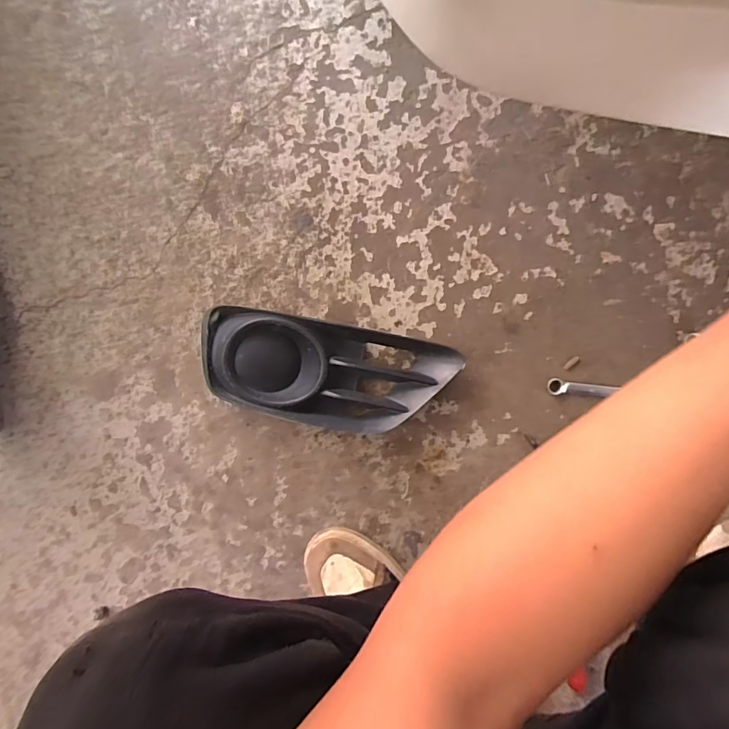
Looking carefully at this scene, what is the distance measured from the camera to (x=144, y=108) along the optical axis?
558 mm

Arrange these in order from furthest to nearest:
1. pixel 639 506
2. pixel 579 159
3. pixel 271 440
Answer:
pixel 271 440
pixel 579 159
pixel 639 506

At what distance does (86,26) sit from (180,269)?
1.049 feet

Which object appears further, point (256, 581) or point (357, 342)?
point (256, 581)

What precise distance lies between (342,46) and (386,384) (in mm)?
390

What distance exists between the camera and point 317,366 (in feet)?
1.710

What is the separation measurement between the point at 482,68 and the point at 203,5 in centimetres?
45.0

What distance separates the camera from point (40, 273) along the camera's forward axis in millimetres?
586

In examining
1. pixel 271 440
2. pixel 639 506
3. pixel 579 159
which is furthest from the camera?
pixel 271 440

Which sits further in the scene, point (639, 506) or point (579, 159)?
point (579, 159)

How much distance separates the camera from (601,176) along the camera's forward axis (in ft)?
1.603

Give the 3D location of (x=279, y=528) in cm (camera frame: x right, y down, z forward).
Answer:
(-10.7, 20.7, 57.6)

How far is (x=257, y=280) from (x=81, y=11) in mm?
397

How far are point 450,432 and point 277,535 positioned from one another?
0.839ft

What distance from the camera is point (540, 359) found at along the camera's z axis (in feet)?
1.675

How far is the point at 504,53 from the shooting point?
264mm

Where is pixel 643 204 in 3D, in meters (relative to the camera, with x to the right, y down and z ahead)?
(0.298, -0.170, 0.486)

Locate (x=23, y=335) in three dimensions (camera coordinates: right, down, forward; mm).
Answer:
(-447, -38, 597)

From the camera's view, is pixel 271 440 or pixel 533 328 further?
pixel 271 440

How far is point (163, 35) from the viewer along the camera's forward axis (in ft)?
1.807

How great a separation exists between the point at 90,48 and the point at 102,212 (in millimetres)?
199

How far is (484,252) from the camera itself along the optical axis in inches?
20.19

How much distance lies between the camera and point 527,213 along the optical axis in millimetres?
503
